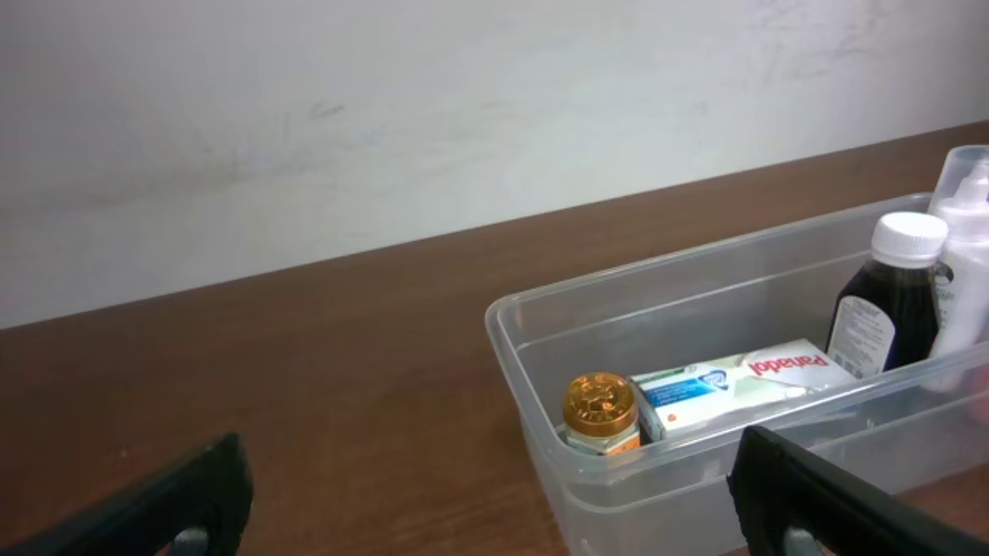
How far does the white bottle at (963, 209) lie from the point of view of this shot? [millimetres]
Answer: 269
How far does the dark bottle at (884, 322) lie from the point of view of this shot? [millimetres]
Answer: 280
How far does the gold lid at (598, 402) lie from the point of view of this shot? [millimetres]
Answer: 274
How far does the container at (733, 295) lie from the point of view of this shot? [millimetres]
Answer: 326
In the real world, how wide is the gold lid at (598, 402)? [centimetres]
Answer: 3.8
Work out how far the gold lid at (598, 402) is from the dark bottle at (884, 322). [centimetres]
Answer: 16.9
